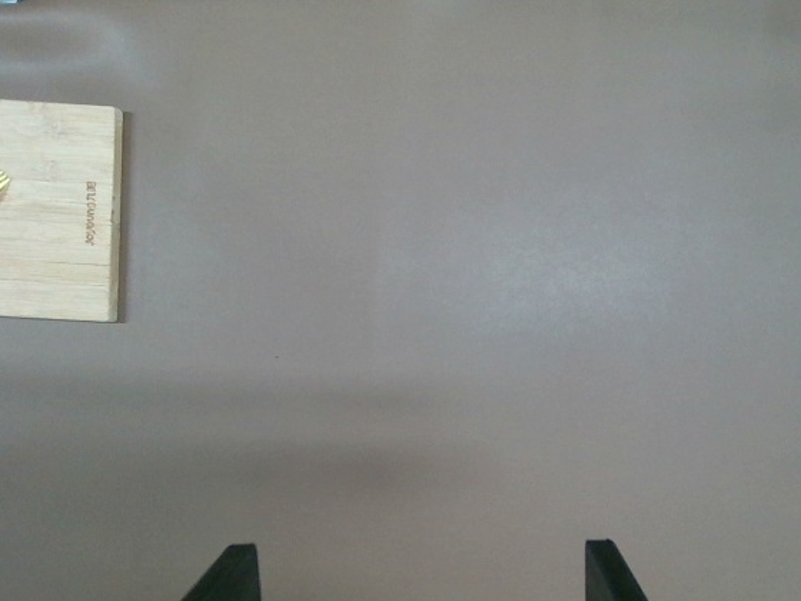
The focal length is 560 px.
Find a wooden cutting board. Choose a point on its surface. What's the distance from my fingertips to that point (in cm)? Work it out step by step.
Where the fingertips would meet: at (424, 547), depth ≈ 16.4 cm
Wooden cutting board: at (59, 149), depth ≈ 60.5 cm
Forward = object depth - fingertip depth = 60.5 - 16.4 = 44.1 cm
Right of the fingertips ≈ -43.3 cm
Down from the fingertips ≈ -27.7 cm
Distance = sqrt(forward^2 + right^2 + down^2) = sqrt(44.1^2 + (-43.3)^2 + (-27.7)^2) = 67.7 cm
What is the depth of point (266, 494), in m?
0.644
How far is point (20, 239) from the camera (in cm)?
61.1
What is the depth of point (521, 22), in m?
0.610
